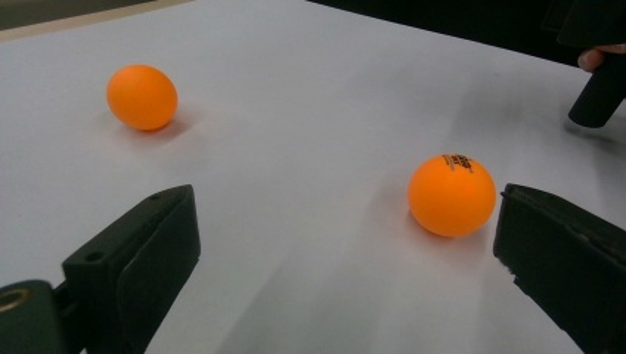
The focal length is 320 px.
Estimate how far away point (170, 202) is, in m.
0.08
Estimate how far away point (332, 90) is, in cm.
27.4
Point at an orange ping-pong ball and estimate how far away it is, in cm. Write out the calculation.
Location: (451, 185)
Edges: (451, 155), (451, 236)
Size in the image = 236 - 155 = 81 px
Real size ≈ 3.8 cm
Distance from the camera = focal length * real size / size in the image = 320 * 3.8 / 81 = 15.0 cm
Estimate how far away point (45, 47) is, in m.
0.29
